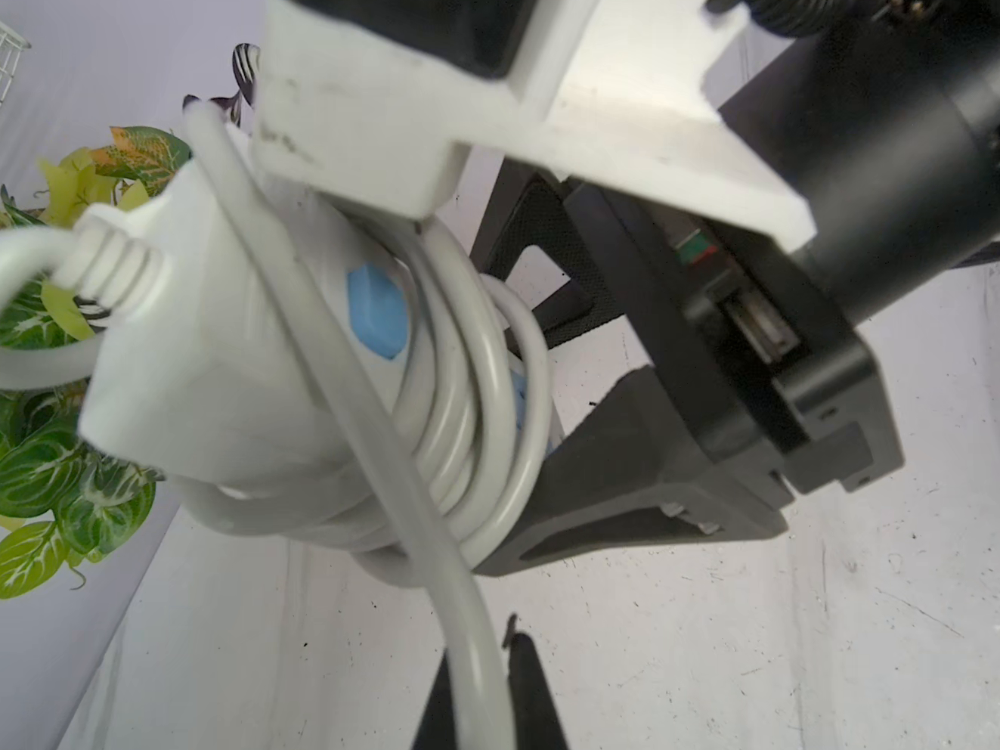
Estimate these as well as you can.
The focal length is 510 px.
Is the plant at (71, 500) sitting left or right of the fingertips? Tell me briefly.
Looks like left.
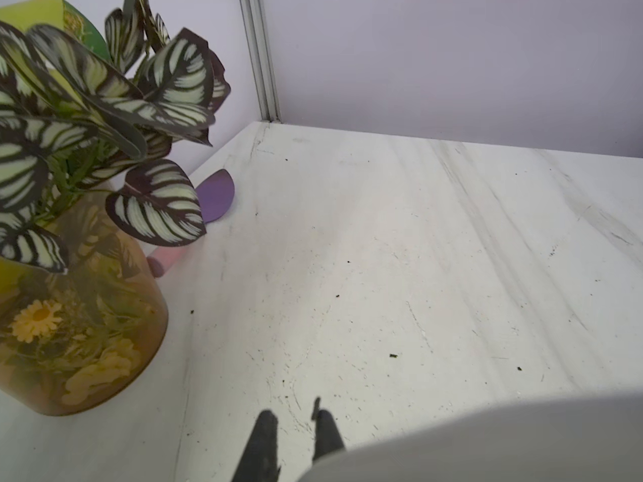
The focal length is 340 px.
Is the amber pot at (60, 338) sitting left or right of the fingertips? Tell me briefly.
Looks like left.
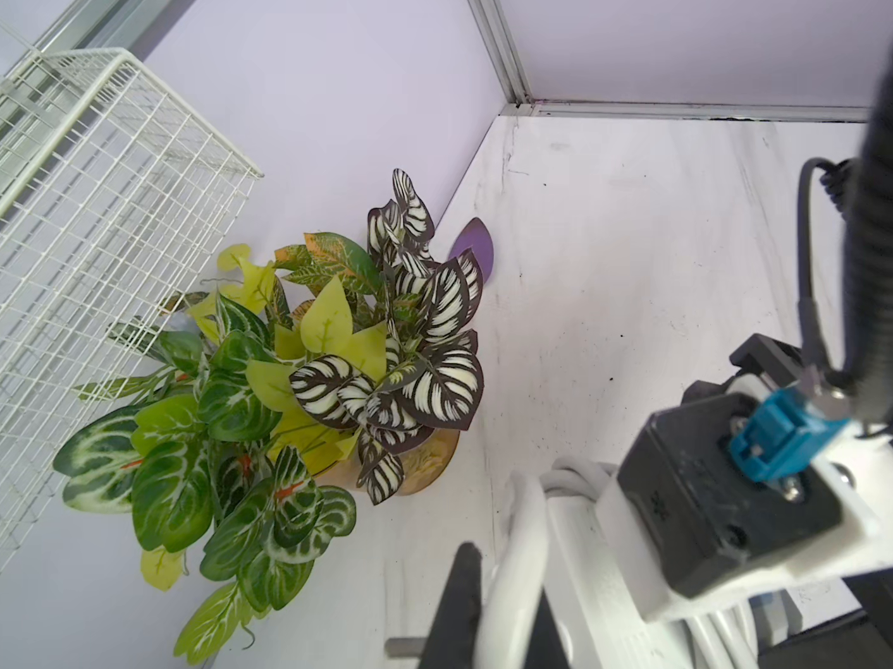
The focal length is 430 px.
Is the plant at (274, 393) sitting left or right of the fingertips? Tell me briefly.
Looks like left.
